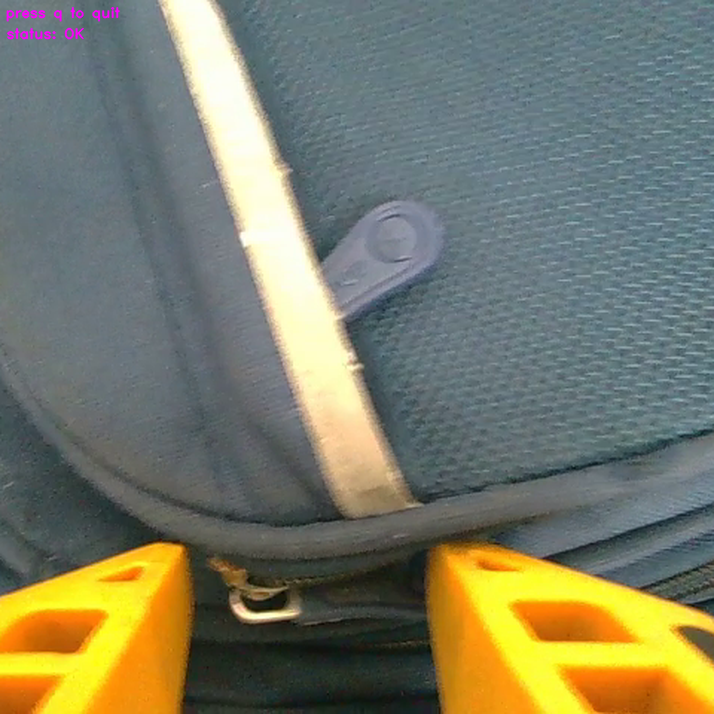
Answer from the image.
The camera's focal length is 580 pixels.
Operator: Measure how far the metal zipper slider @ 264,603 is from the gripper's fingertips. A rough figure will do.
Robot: 1 centimeter
